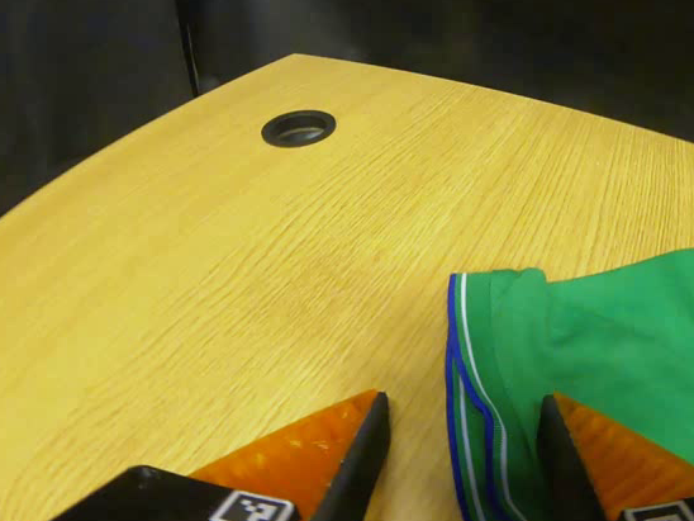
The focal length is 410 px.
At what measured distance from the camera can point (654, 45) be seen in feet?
0.692

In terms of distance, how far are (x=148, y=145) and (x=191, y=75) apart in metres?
0.358

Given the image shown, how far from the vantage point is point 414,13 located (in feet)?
1.118

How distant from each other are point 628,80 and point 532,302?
27.0cm

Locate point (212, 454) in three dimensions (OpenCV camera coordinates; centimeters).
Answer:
(-6.0, 8.4, 13.8)

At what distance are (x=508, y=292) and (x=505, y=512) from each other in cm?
9.8

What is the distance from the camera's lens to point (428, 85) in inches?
12.03

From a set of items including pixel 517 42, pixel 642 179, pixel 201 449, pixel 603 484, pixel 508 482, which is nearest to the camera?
pixel 603 484

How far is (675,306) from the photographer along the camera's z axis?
13.1cm

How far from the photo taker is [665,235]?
0.519ft

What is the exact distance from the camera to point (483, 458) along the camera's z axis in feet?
0.368

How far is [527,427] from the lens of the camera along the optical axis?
11.6cm

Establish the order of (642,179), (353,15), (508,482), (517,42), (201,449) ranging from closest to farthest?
(508,482), (201,449), (642,179), (517,42), (353,15)

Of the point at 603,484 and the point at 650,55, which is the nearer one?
the point at 603,484

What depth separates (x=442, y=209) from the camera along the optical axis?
0.201m

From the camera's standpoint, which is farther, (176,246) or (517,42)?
(517,42)

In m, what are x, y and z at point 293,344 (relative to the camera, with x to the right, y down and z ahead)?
(-0.024, 0.039, 0.165)

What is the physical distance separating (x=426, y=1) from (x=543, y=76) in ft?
0.493

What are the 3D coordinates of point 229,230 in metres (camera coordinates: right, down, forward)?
(-0.066, -0.017, 0.218)

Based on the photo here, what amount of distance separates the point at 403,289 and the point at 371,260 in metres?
0.024

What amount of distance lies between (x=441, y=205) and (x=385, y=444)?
0.135m

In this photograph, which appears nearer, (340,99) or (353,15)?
(340,99)

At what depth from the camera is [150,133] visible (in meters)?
0.324
